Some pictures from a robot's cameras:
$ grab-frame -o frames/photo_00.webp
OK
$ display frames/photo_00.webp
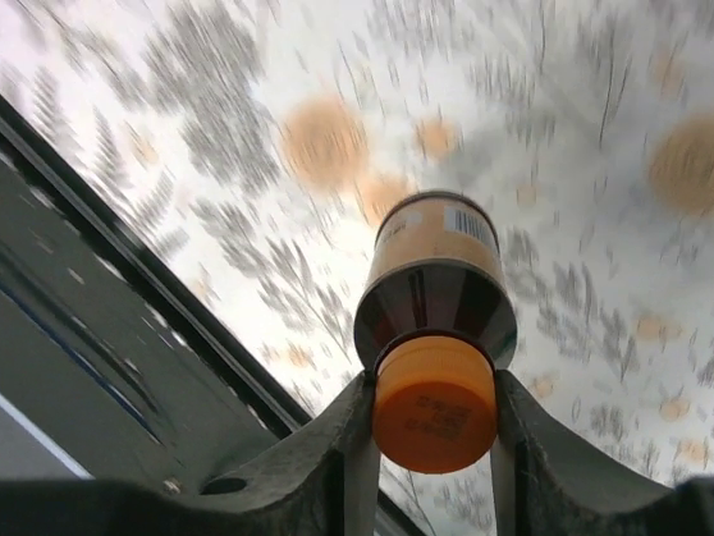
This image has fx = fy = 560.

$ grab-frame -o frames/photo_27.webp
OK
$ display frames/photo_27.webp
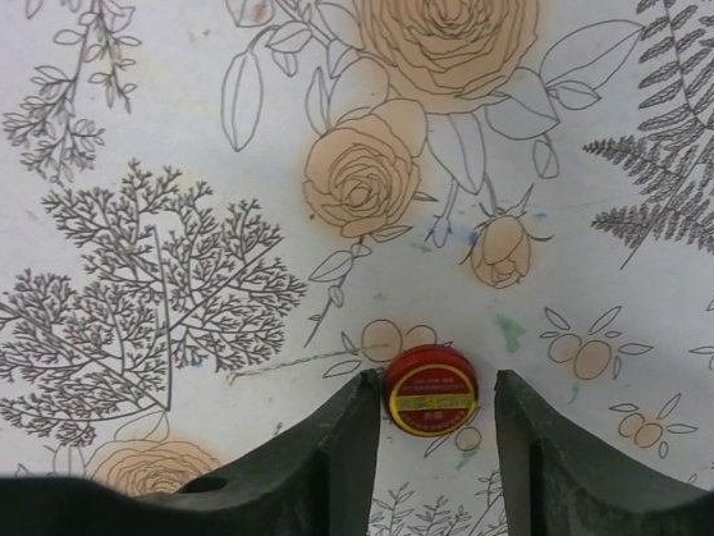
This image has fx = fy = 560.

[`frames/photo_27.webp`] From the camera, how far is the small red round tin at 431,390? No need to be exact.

15 cm

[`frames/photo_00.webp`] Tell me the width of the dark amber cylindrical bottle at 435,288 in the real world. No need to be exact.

4 cm

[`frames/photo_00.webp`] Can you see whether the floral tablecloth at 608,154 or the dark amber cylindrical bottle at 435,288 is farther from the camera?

The floral tablecloth

